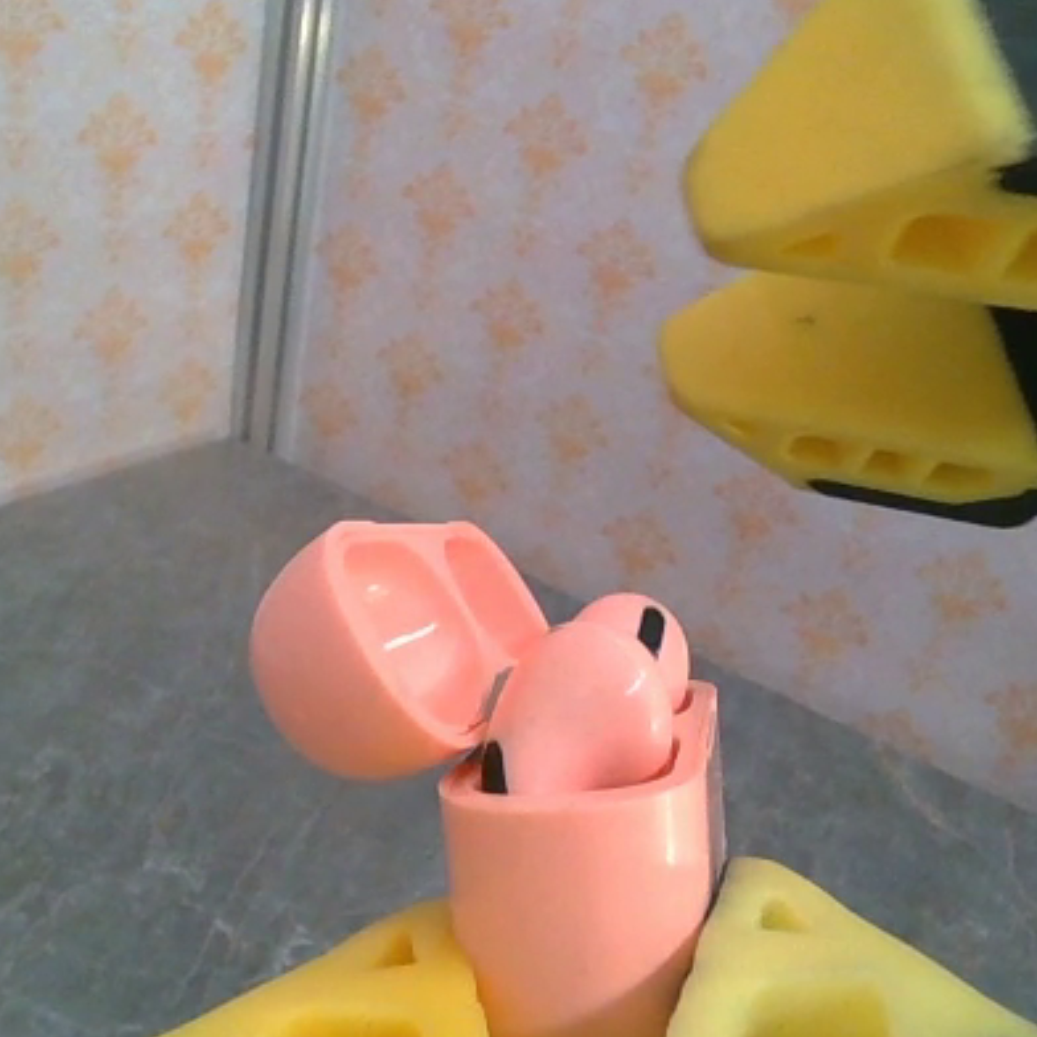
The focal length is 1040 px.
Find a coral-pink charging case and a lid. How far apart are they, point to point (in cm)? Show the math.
Coral-pink charging case: at (337, 686), depth: about 7.8 cm
Lid: at (419, 604), depth: about 9.0 cm
Offset in the image plane: about 0.7 cm
Depth offset = 9.0 - 7.8 = 1.2 cm
Distance = sqrt(offset in the image plane^2 + depth offset^2) = sqrt(0.7^2 + 1.2^2) = 1.4 cm
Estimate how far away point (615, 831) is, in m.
0.07
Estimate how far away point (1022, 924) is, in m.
0.53
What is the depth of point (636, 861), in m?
0.07
